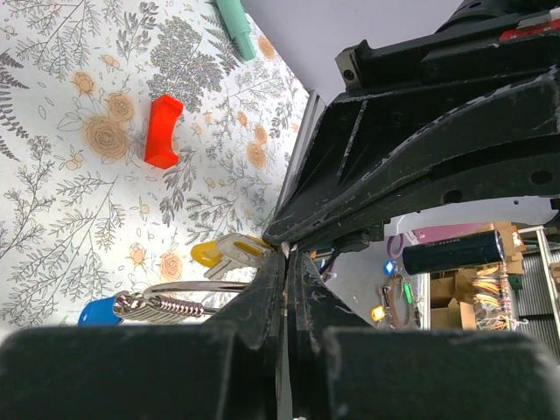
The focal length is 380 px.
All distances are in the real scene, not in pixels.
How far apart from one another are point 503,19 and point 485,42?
1.4cm

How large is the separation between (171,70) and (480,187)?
0.410m

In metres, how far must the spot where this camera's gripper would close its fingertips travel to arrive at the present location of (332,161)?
0.054

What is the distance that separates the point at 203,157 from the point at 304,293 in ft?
1.288

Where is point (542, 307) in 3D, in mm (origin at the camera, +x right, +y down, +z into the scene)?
(2456, 910, 3361)

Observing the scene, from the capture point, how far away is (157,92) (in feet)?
1.434

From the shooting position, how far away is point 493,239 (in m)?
0.751

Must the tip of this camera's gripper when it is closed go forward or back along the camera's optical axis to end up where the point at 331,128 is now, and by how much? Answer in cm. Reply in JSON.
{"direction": "forward", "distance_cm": 3.6}

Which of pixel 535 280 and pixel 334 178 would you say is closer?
pixel 334 178

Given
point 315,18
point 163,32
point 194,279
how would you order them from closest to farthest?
1. point 194,279
2. point 163,32
3. point 315,18

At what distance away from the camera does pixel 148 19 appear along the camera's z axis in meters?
0.452

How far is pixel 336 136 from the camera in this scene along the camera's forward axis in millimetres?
184

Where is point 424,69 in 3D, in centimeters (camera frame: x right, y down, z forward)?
(6.0, -5.8, 15.2)

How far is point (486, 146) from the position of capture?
0.445ft

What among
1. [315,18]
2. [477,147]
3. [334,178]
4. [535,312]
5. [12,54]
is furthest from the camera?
[535,312]

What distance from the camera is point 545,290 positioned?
3.420 meters

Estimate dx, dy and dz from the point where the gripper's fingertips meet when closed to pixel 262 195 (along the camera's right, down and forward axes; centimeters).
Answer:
(-2.9, -4.1, 38.8)

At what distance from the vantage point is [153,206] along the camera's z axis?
1.298 feet

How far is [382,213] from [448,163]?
0.033 metres

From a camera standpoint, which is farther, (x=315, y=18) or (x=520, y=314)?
(x=520, y=314)

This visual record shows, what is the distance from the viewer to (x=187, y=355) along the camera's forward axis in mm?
32

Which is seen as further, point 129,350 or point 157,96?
point 157,96

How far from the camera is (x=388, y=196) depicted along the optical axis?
154mm

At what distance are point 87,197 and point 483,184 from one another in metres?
0.322

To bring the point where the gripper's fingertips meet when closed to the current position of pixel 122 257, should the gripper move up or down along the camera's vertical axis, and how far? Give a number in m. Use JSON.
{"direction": "down", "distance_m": 0.024}

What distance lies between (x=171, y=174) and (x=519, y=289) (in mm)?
4120

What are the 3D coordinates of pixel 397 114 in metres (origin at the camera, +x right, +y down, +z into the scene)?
(0.053, -0.043, 0.165)
